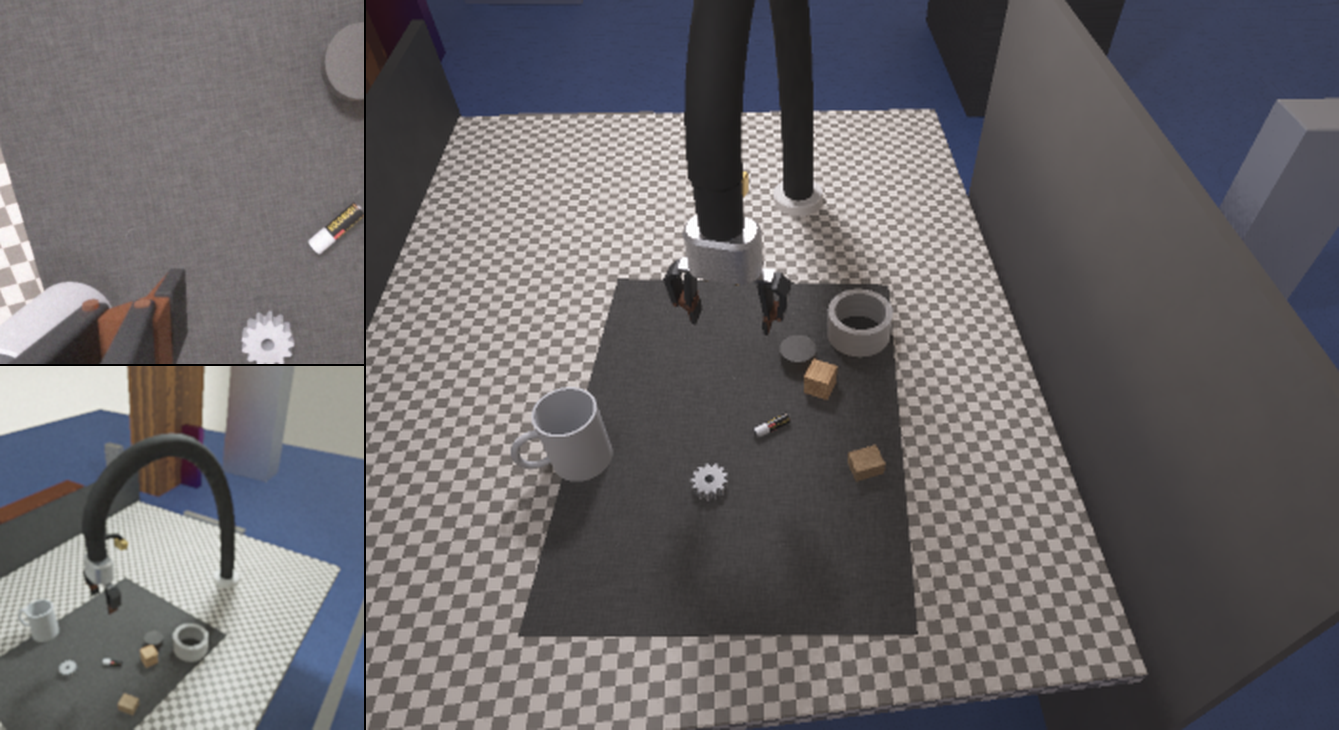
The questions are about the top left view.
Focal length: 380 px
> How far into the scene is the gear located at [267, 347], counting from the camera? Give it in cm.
31.6 cm.
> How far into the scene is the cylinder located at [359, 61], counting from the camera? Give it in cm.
25.1 cm.
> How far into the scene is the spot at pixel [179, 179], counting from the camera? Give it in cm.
32.0 cm.
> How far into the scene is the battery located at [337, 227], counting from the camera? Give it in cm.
28.3 cm.
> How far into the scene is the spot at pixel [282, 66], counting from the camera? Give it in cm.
28.7 cm.
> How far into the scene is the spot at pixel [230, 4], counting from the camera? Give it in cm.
28.9 cm.
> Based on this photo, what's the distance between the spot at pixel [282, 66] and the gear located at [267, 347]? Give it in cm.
23.6 cm.
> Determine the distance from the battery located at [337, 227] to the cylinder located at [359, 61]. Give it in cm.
12.8 cm.
